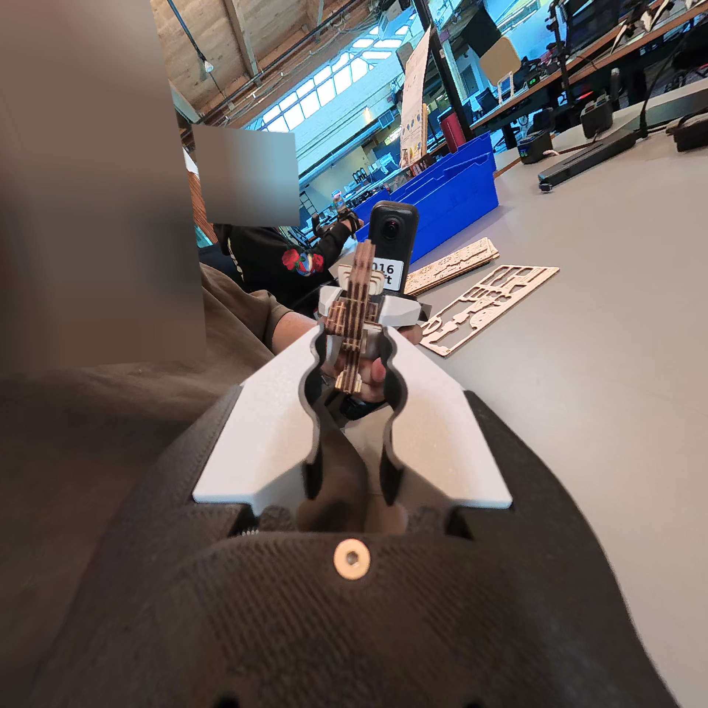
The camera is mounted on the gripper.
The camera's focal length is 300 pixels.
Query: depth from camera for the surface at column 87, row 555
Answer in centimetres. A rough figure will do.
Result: About 14 cm
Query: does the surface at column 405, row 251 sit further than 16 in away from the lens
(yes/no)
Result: No
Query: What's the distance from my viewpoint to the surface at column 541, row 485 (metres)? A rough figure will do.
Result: About 0.07 m
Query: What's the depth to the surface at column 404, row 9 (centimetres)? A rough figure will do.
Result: About 472 cm
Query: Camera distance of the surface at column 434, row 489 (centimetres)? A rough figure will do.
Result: About 7 cm
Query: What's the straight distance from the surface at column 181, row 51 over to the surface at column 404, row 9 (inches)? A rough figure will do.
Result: About 139 in
